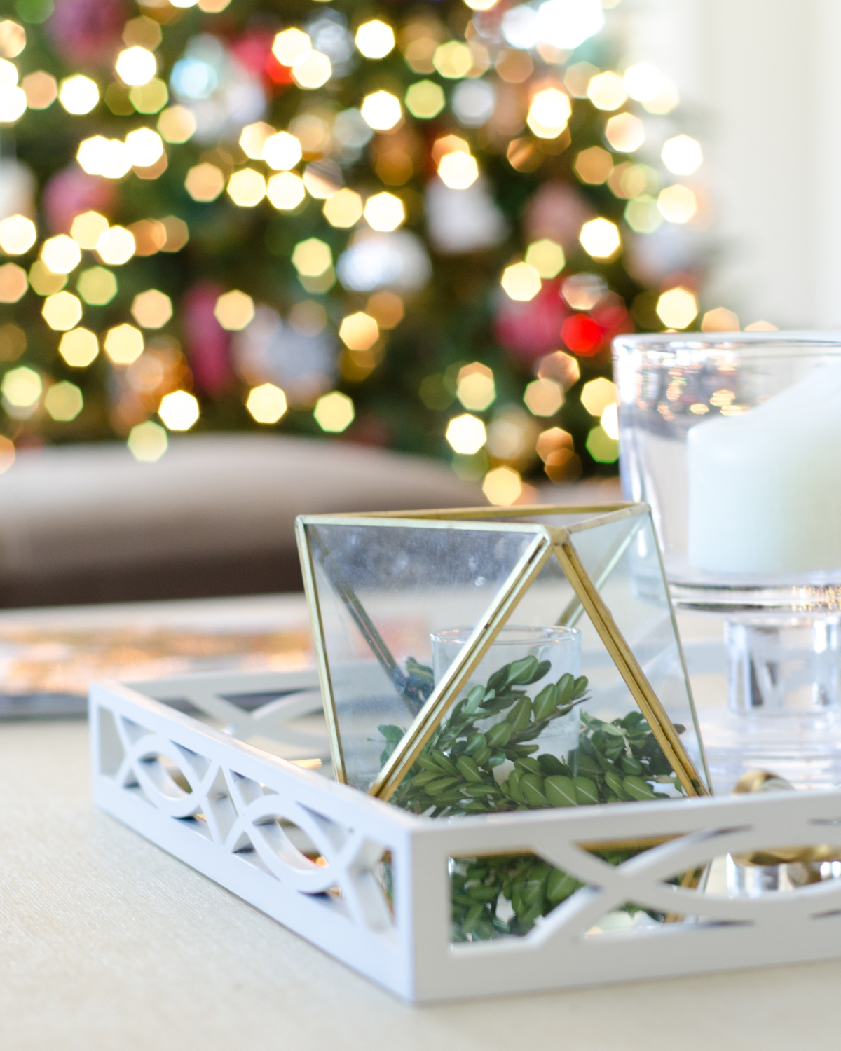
Tell me how far it is between the gold metal frame of terrarium at (497, 620) and the geometric glass terrarium at (500, 659). Answer in centimetres.
Answer: 1.6 centimeters
What is the direct line distance between the spot at pixel (634, 780) and the spot at pixel (472, 632) (centimetres)?
Answer: 8.0 centimeters
Tell me if the gold metal frame of terrarium at (497, 620) is nearer to the camera than 170 centimeters. Reply YES or NO.
Answer: YES
